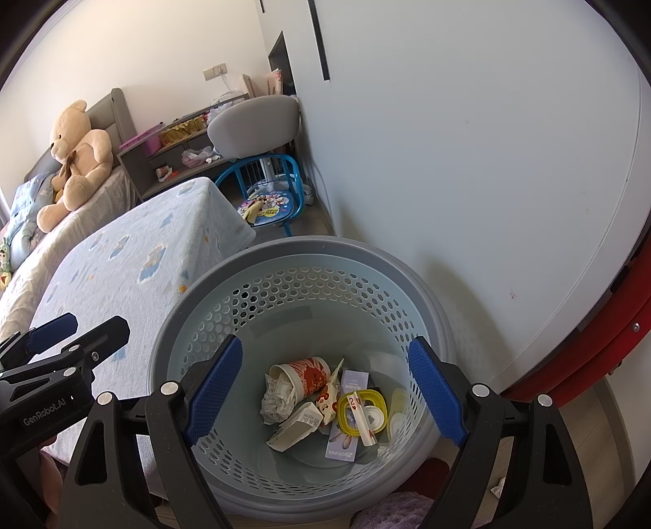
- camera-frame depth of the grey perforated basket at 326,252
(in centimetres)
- 26.8 centimeters.
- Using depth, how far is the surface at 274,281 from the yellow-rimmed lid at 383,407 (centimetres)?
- 24.1 centimeters.
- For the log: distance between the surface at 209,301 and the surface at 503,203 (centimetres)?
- 29.3 centimeters.
